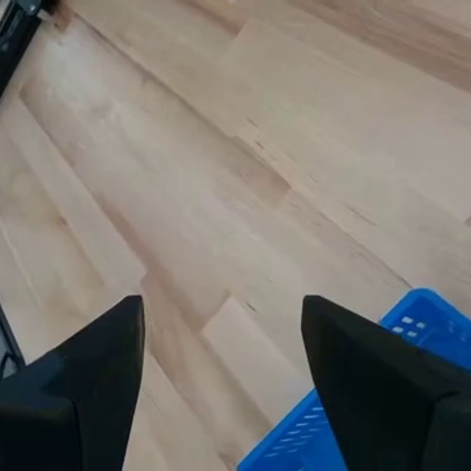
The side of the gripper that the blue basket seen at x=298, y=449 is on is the right.
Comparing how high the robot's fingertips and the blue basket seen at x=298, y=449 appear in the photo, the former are higher.
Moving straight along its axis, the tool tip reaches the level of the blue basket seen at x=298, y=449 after 114 millimeters.
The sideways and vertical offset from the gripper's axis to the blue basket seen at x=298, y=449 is 61 millimeters right and 170 millimeters down.
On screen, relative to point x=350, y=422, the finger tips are higher.
